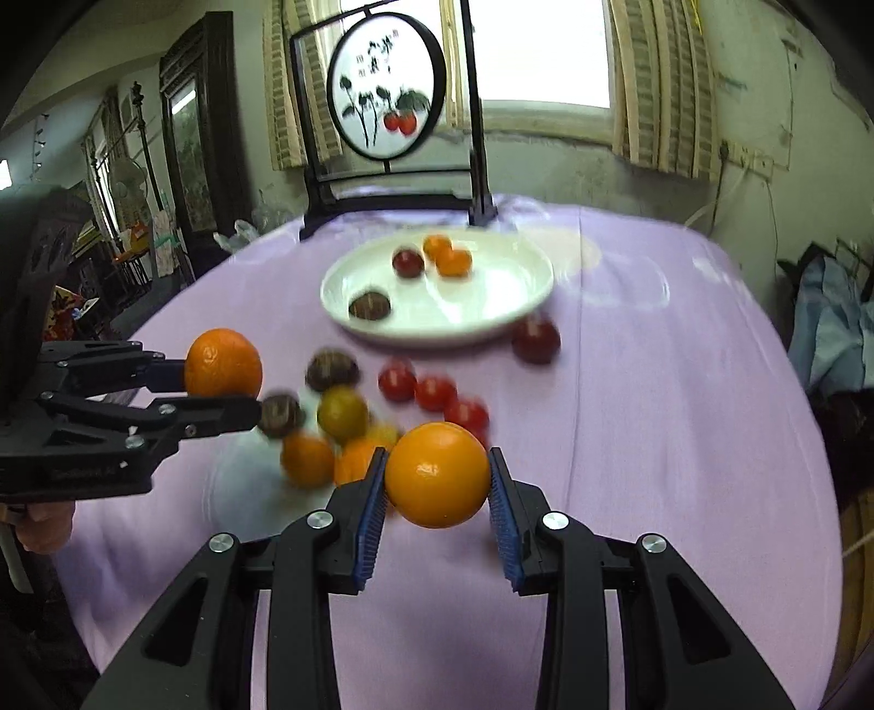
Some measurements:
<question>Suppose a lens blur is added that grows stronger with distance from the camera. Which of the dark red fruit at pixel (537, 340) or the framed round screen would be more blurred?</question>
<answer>The framed round screen</answer>
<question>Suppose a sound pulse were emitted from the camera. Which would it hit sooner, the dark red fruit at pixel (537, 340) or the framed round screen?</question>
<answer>The dark red fruit</answer>
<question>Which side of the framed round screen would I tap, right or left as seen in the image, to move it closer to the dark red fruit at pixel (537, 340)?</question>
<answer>Left</answer>
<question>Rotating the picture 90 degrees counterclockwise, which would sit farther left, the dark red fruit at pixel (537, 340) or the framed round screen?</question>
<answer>The framed round screen</answer>
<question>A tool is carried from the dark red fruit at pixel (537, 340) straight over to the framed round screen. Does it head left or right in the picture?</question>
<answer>Left</answer>
